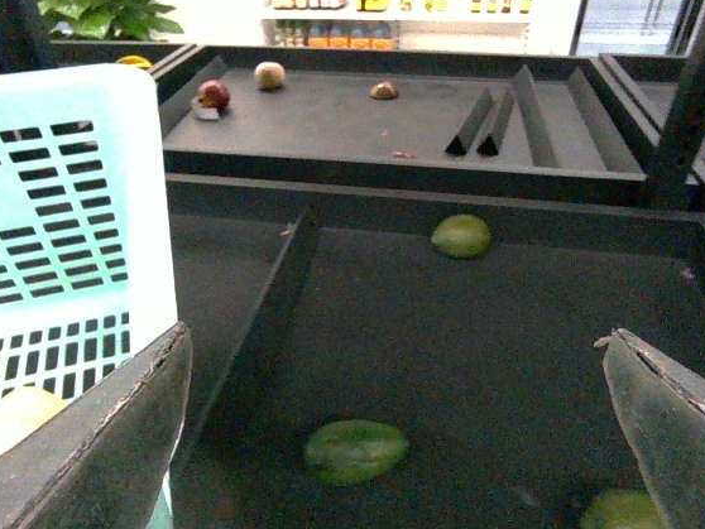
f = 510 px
Operator: how far till the fingertips are even with the basket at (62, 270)
Robot: roughly 0.246 m
Operator: can u tell if the basket is left or right of gripper
Robot: left
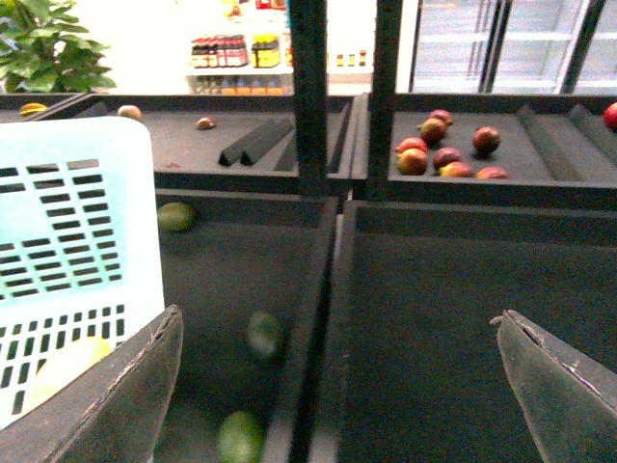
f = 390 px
Operator: how far till the fingertips are even with the lemon at (241, 434)
Robot: roughly 0.187 m
Operator: can u tell if the lemon at (241, 434) is left or right of gripper
Robot: left
